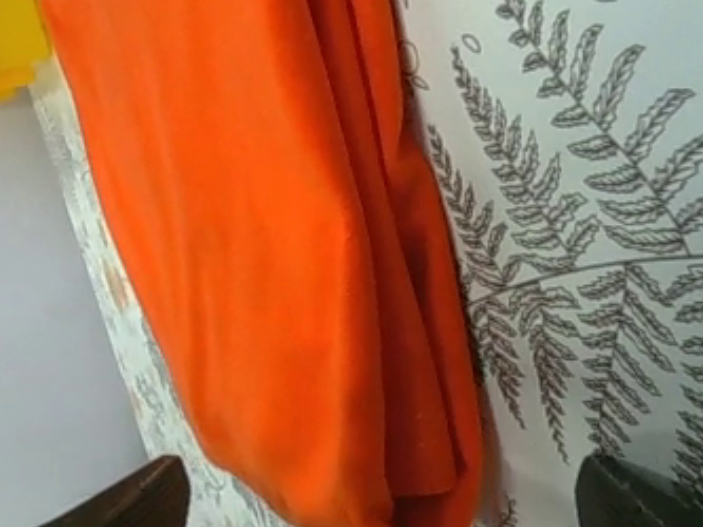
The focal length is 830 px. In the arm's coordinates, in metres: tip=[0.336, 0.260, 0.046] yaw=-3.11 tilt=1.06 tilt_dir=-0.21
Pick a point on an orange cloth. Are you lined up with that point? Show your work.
Orange cloth: at (216, 1)
Spot straight below the gripper: (530, 412)
Gap right in the image ≈ -0.072 m
Gap up in the image ≈ 0.064 m
Image right, in the arm's axes = (cos(yaw), sin(yaw)) = (cos(-3.11), sin(-3.11)) = (-1.000, -0.032)
Image up, in the arm's axes = (-sin(yaw), cos(yaw)) = (0.032, -1.000)
Move = gap right × image right + gap up × image up = -0.072 × (-1.000, -0.032) + 0.064 × (0.032, -1.000) = (0.074, -0.062) m
Target = tip + move = (0.336, 0.260) + (0.074, -0.062) = (0.410, 0.198) m
Distance to move = √(0.074² + (-0.062)²) = 0.097 m
Lined up (within 0.02 m)? 0.097 ≥ 0.02, so no
